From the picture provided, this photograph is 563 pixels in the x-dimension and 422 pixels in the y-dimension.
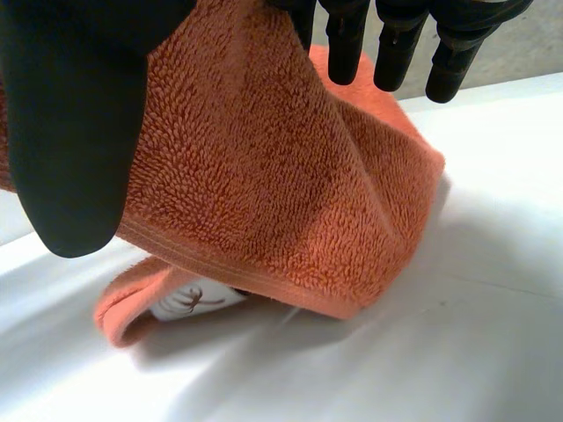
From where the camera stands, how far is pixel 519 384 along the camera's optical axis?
0.104m

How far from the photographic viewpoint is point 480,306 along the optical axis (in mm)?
138

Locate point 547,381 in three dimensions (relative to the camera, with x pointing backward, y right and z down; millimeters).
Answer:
(-103, 81, 52)

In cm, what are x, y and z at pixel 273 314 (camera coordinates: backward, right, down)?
(-17.1, -0.3, 5.3)

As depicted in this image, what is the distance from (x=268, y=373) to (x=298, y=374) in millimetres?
13

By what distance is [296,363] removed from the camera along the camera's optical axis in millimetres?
139

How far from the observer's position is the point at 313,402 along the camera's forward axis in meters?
0.121

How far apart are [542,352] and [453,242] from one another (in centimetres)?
7.7

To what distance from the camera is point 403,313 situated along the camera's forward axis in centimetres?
14.6

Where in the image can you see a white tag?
(190, 300)

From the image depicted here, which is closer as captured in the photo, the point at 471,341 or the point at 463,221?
the point at 471,341

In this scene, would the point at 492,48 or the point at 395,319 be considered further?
the point at 492,48

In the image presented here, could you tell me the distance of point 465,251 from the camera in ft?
0.569

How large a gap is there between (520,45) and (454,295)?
561 millimetres

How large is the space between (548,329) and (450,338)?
3.1 centimetres

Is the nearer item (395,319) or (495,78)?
(395,319)

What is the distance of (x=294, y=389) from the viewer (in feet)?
0.423

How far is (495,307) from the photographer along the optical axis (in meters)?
0.135
